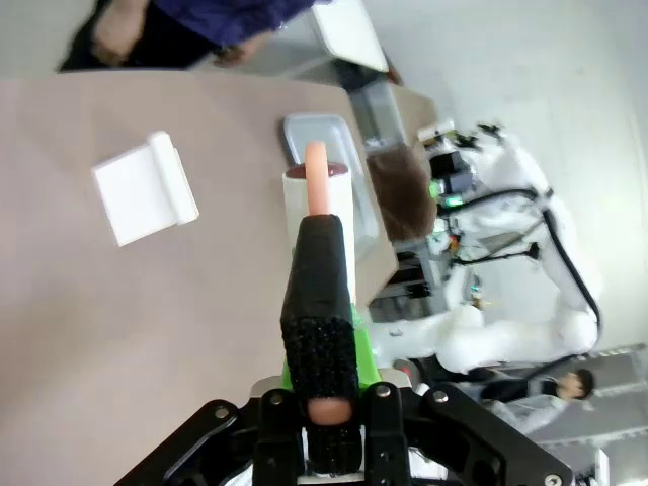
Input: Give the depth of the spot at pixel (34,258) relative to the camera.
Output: The depth is 307 mm.
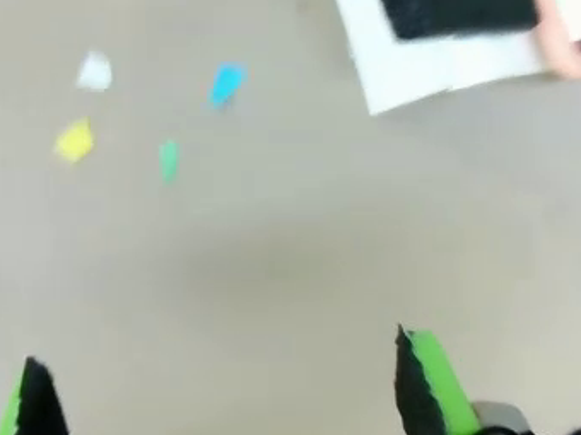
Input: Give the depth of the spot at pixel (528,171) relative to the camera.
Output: The depth is 360 mm.
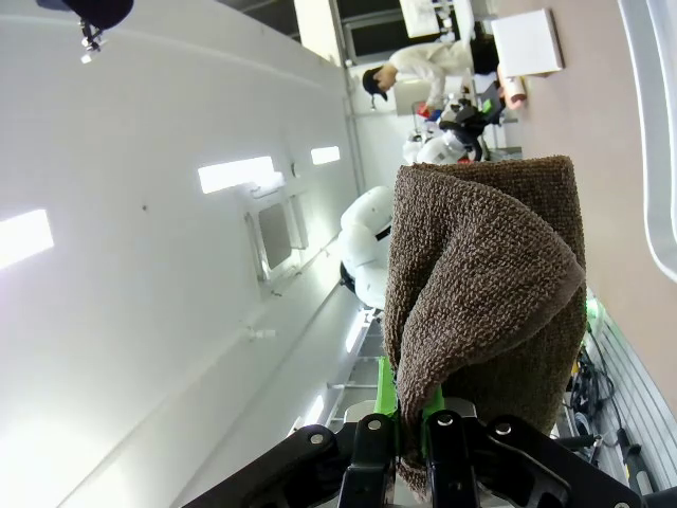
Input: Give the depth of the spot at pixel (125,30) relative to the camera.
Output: The depth is 1844 mm.
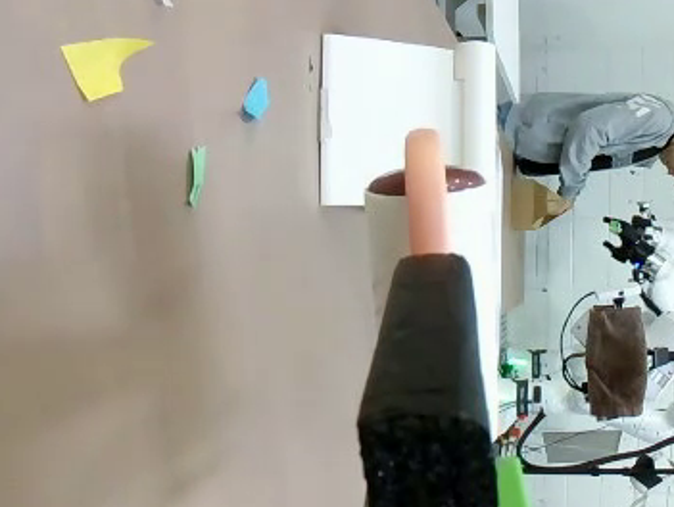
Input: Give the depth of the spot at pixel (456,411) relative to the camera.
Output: The depth is 91 mm.
